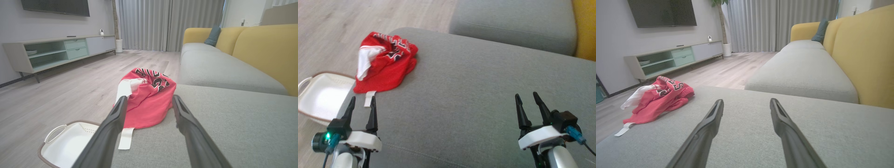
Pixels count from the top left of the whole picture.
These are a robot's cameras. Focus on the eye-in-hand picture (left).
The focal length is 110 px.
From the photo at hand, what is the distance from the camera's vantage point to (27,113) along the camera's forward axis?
0.901 meters

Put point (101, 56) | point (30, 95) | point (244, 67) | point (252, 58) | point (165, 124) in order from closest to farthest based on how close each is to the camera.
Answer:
point (165, 124) < point (244, 67) < point (252, 58) < point (30, 95) < point (101, 56)

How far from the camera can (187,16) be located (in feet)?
10.562

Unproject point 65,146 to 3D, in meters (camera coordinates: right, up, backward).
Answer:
(-0.415, -0.281, -0.542)

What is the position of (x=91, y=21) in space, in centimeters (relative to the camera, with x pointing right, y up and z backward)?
(-133.0, 156.9, -256.6)

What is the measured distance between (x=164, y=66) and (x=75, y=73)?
1492 mm

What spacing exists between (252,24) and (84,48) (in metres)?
2.756

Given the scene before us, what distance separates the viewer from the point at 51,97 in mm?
1132

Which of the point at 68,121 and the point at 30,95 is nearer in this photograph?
the point at 68,121

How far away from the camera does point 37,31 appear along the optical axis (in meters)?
1.597

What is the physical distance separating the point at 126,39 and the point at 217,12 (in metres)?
2.803

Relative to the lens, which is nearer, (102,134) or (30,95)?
(102,134)

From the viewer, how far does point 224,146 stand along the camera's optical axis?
0.769 feet

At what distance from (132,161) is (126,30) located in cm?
423.3

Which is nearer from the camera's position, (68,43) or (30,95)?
(30,95)

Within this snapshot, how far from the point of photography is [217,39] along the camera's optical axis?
6.860ft

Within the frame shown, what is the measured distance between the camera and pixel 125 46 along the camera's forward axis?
158.49 inches

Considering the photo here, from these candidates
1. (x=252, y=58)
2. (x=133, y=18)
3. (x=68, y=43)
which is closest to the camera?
(x=252, y=58)

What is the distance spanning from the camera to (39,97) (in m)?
1.133

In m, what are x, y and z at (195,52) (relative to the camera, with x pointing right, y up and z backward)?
(0.543, 0.425, -1.317)

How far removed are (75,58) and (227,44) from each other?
7.929ft

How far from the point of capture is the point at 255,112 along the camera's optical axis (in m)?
0.320

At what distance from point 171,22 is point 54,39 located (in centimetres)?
301.7
